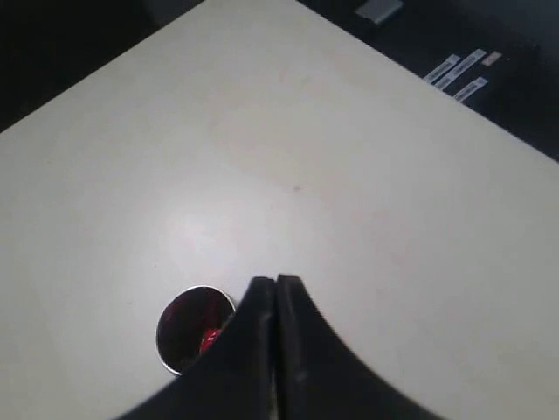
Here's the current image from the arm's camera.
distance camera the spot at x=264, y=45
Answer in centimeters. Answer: Approx. 60 centimeters.
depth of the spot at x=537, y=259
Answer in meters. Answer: Approx. 0.36 meters.
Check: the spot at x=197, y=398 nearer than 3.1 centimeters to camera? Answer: No.
